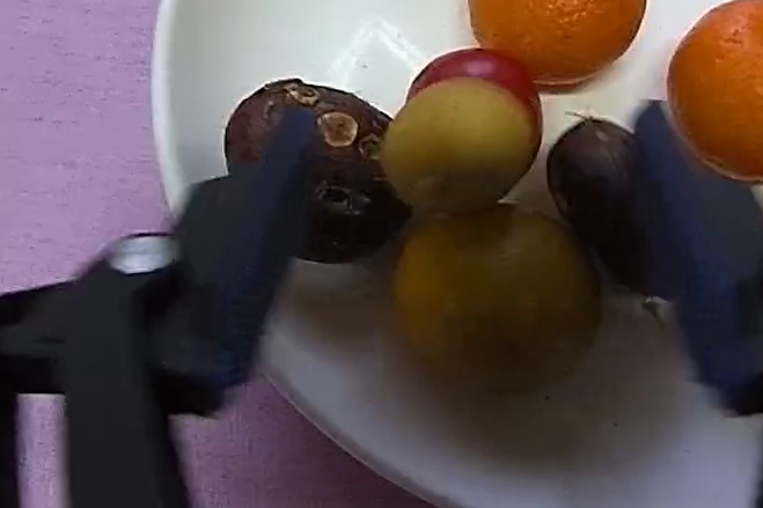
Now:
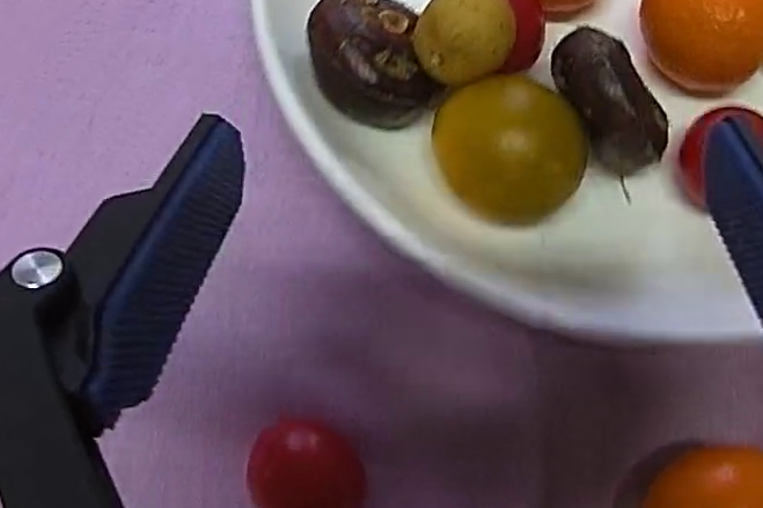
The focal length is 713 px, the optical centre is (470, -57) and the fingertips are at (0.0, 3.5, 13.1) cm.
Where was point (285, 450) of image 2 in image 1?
out of view
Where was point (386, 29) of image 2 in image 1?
[326, 143]
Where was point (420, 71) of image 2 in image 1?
[375, 197]
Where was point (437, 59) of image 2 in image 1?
[398, 182]
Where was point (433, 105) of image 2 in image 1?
[395, 243]
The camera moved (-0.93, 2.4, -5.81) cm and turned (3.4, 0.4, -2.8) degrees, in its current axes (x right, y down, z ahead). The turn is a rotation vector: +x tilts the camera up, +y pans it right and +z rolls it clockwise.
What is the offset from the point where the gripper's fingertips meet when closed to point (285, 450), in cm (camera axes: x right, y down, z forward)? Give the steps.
In image 1: out of view, so can't triangulate
Estimated depth ≈ 12.9 cm
Right of the camera ≈ -4.2 cm
Down from the camera ≈ 11.6 cm
Offset = (right, down, depth) − fingertips = (-4.2, 11.6, 12.9) − (0.0, 3.5, 13.1) = (-4.2, 8.1, -0.2) cm
Between the fingers? no
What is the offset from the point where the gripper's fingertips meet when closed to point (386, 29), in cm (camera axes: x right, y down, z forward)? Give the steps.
In image 1: (326, 143)
Lens distortion: small
With the camera's turn undone = (326, 143) rotated by (-3.4, -0.4, 2.8) degrees = (307, 182)
Parallax in y = 182 − 29 = 153 px
Pixels from centre = 182 − (-57) = 239 px
Depth = (focal length × move down − pixels from centre × move ahead) / parallax = (713 × 2.4 − 239 × (-5.81)) / 153 = (1711.2 − (-1388.59)) / 153 = 3099.79 / 153 = 20.3 cm
Right of the camera = (x − centre x) × depth / focal length = (386 − 470) × 20.3 / 713 = -2.4 cm
Down from the camera = (y − centre y) × depth / focal length = (29 − (-57)) × 20.3 / 713 = 2.4 cm
Offset = (right, down, depth) − fingertips = (-2.4, 2.4, 20.3) − (0.0, 3.5, 13.1) = (-2.4, -1.1, 7.2) cm
Between the fingers? no
